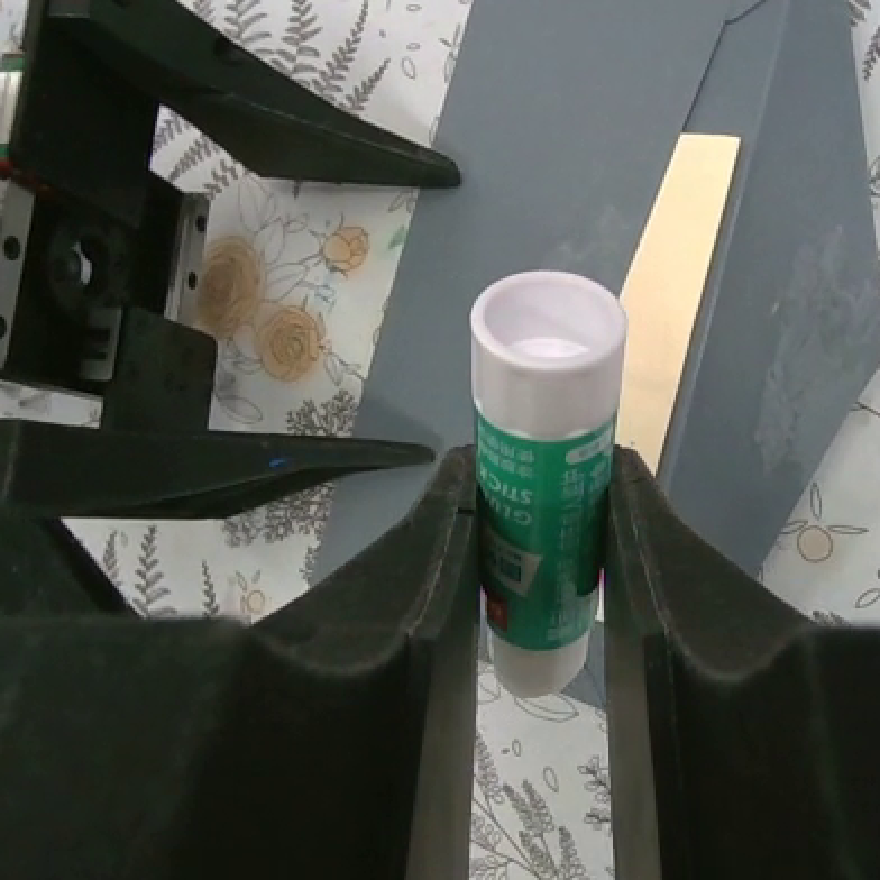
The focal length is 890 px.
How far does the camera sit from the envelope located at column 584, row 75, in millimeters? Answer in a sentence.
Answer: The camera sees the envelope located at column 584, row 75 at a depth of 284 mm.
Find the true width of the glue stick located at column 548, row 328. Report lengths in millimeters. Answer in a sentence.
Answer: The breadth of the glue stick located at column 548, row 328 is about 18 mm.
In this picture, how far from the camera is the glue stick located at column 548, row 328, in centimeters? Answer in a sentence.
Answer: In camera coordinates, the glue stick located at column 548, row 328 has a depth of 11 cm.
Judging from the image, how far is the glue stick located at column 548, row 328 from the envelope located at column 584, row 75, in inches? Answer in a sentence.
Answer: Between the glue stick located at column 548, row 328 and the envelope located at column 584, row 75, the distance is 8 in.
